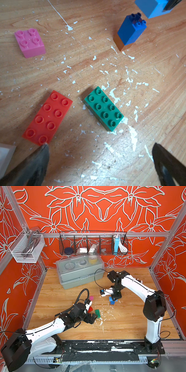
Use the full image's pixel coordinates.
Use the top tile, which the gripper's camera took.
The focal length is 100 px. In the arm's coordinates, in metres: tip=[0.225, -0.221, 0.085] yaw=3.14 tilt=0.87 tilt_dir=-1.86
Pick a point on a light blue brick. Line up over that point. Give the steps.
Light blue brick: at (152, 7)
Where the gripper would land: (84, 142)
Error right in the picture: about 0.061 m
Error up in the picture: about 0.156 m
Picture right, in the arm's axes = (cos(yaw), sin(yaw)) = (cos(3.14), sin(3.14)) = (-1.000, 0.002)
Picture up, in the arm's axes = (-sin(yaw), cos(yaw)) = (-0.002, -1.000)
Move = error right * picture right + error up * picture up = 0.061 * (-1.000, 0.002) + 0.156 * (-0.002, -1.000) = (-0.061, -0.156) m
Target = tip + move = (0.225, -0.221) + (-0.061, -0.156) = (0.164, -0.377) m
Length of the move = sqrt((-0.061)^2 + (-0.156)^2) = 0.168 m
Already lined up (within 0.02 m)? 0.168 >= 0.02, so no
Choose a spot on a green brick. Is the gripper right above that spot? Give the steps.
Green brick: at (103, 109)
Where the gripper would land: (84, 142)
Error right in the picture: about 0.024 m
Error up in the picture: about 0.045 m
Picture right, in the arm's axes = (cos(yaw), sin(yaw)) = (cos(3.14), sin(3.14)) = (-1.000, 0.002)
Picture up, in the arm's axes = (-sin(yaw), cos(yaw)) = (-0.002, -1.000)
Move = error right * picture right + error up * picture up = 0.024 * (-1.000, 0.002) + 0.045 * (-0.002, -1.000) = (-0.024, -0.045) m
Target = tip + move = (0.225, -0.221) + (-0.024, -0.045) = (0.201, -0.266) m
Length of the move = sqrt((-0.024)^2 + (-0.045)^2) = 0.051 m
Lined up (within 0.02 m)? 0.051 >= 0.02, so no
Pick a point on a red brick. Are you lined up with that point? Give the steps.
Red brick: at (47, 117)
Where the gripper would land: (84, 142)
Error right in the picture: about -0.054 m
Error up in the picture: about 0.031 m
Picture right, in the arm's axes = (cos(yaw), sin(yaw)) = (cos(3.14), sin(3.14)) = (-1.000, 0.002)
Picture up, in the arm's axes = (-sin(yaw), cos(yaw)) = (-0.002, -1.000)
Move = error right * picture right + error up * picture up = -0.054 * (-1.000, 0.002) + 0.031 * (-0.002, -1.000) = (0.054, -0.031) m
Target = tip + move = (0.225, -0.221) + (0.054, -0.031) = (0.279, -0.252) m
Length of the move = sqrt(0.054^2 + (-0.031)^2) = 0.062 m
Lined up (within 0.02 m)? 0.062 >= 0.02, so no
